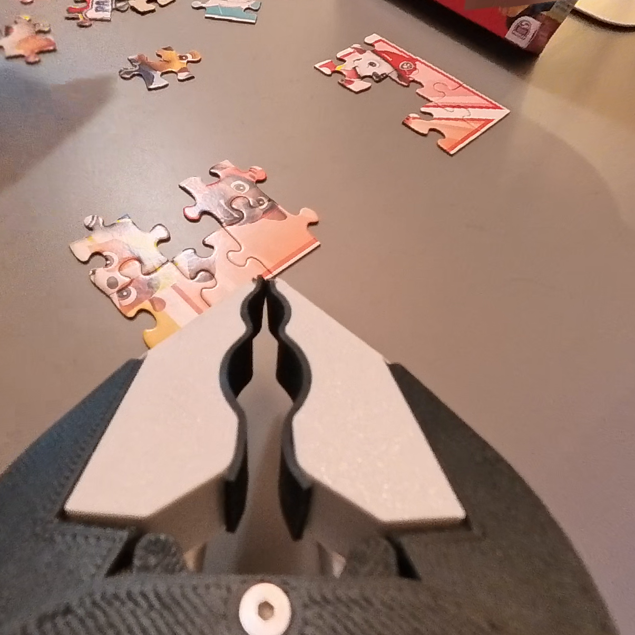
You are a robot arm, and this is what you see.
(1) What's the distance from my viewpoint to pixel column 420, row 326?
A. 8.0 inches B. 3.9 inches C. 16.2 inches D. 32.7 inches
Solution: A
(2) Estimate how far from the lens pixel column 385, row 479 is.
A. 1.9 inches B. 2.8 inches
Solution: B
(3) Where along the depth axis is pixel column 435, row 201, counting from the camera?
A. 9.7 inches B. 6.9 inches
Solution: A
